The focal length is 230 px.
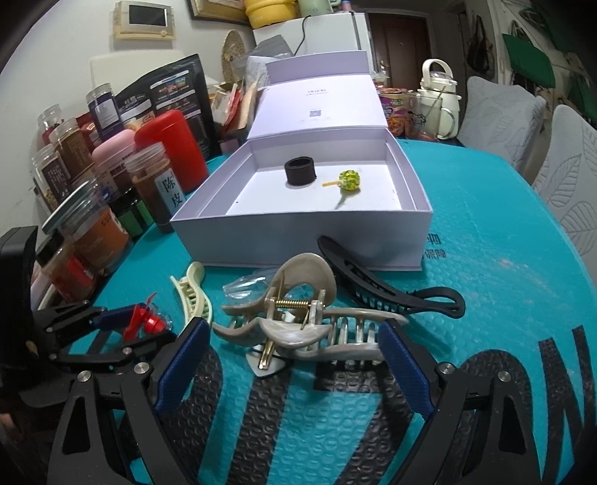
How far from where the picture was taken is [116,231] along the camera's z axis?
0.255 meters

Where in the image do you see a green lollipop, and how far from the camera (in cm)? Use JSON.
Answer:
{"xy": [349, 181], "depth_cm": 25.1}

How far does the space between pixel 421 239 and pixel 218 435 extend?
7.66 inches

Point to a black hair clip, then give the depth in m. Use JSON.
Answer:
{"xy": [388, 291], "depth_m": 0.141}

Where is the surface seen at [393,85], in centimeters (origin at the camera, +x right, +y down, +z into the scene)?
(155.7, -262.8, 261.6)

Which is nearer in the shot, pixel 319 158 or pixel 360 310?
pixel 360 310

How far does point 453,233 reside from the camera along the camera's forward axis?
19.0 centimetres

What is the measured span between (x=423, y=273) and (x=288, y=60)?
49.5 cm

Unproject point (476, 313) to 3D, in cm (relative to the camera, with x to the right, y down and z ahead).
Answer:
(13.9, 4.4, 13.0)

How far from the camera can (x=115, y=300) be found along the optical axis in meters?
0.214

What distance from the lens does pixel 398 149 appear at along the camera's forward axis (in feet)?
0.752

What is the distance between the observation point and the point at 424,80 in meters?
0.337

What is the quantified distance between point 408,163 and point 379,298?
0.138 metres

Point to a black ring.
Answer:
(300, 172)

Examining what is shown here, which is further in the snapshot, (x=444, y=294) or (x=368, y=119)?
(x=368, y=119)

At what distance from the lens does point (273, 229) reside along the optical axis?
0.172 meters

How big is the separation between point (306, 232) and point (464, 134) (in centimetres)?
88.4

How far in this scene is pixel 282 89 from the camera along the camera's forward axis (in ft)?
1.270

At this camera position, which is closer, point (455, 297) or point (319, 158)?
point (455, 297)

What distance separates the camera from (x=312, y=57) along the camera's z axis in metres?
0.355

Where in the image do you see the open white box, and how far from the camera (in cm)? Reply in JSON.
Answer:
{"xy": [299, 243], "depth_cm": 17.6}
